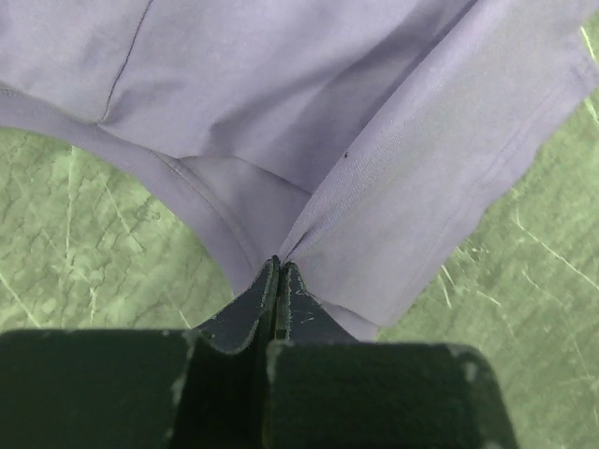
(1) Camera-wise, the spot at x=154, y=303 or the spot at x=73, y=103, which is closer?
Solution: the spot at x=73, y=103
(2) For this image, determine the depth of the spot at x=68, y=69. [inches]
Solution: 6.8 in
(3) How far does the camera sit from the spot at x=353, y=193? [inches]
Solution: 6.4 in
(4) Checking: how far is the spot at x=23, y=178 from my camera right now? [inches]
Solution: 7.6 in
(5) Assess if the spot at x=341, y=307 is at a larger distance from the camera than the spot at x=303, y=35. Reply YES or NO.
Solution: YES
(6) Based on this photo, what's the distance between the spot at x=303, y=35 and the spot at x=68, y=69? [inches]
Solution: 4.5 in
